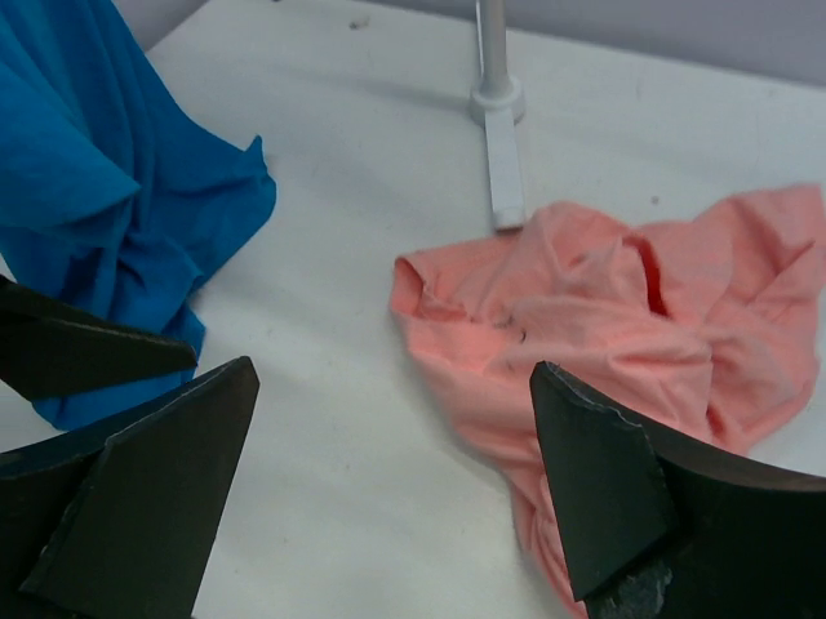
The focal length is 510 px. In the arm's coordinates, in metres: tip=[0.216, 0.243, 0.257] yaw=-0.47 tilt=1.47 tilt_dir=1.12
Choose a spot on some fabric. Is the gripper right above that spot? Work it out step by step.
Fabric: at (687, 319)
Going straight down, the gripper lands at: (449, 531)
Error right in the picture: about 0.163 m
Error up in the picture: about 0.111 m
Picture right, in the arm's axes = (cos(yaw), sin(yaw)) = (cos(-0.47), sin(-0.47)) = (0.892, -0.453)
Picture up, in the arm's axes = (-sin(yaw), cos(yaw)) = (0.453, 0.892)
Move = error right * picture right + error up * picture up = 0.163 * (0.892, -0.453) + 0.111 * (0.453, 0.892) = (0.196, 0.025) m
Target = tip + move = (0.216, 0.243) + (0.196, 0.025) = (0.412, 0.268) m
Length of the move = sqrt(0.196^2 + 0.025^2) = 0.198 m
Lined up (within 0.02 m)? 0.198 >= 0.02, so no
